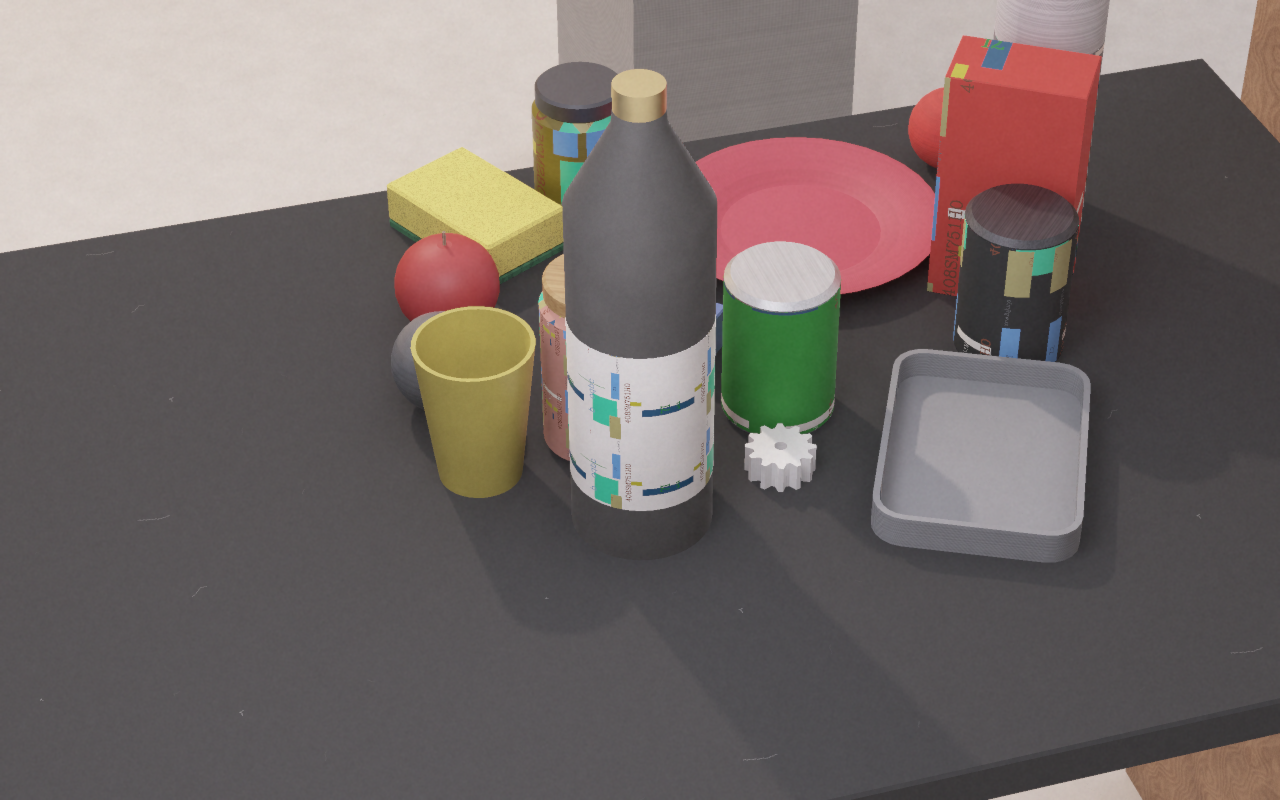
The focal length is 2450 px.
Q1. Which sits in front relative to the camera, the bottle @ (640, 332) or the spot at pixel (623, 64)?
A1. the bottle @ (640, 332)

Q2. Can you tell how far the spot at pixel (1081, 375) is from the camera (meters)?
A2. roughly 1.60 m

Q3. Distance from camera: which is greater, the spot at pixel (788, 118) or the spot at pixel (270, 605)?
A3. the spot at pixel (788, 118)

Q4. If I'm looking through this camera, how far away is the spot at pixel (811, 464) (meters)?
A4. roughly 1.54 m

Q5. What's the camera's distance to the tray @ (983, 456) (meters)?
A5. roughly 1.57 m

Q6. From this vantage point, how far off is the gear @ (780, 457) (meters)?
A6. roughly 1.54 m

Q7. The box @ (1008, 134) is how far from the camera (meters)?
A7. roughly 1.61 m

Q8. I want to know how far the spot at pixel (410, 186) is from the camera. Report lengths in meters.
A8. roughly 1.75 m

